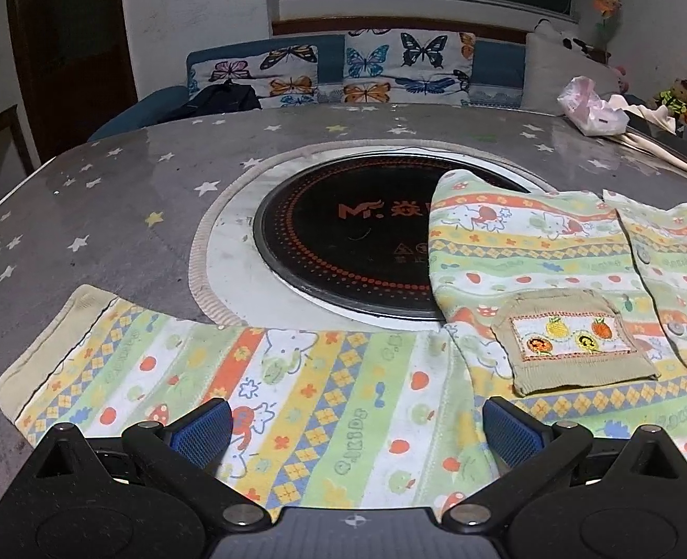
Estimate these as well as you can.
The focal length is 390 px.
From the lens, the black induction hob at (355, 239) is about 269mm away.
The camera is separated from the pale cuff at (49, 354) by 181mm.
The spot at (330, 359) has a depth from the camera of 177mm.
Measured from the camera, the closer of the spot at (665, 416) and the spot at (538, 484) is the spot at (538, 484).
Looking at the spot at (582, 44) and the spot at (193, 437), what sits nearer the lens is the spot at (193, 437).
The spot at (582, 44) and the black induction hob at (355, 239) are 2293mm apart.
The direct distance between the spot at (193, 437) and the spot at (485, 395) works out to 117mm.
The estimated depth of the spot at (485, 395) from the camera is 153mm.
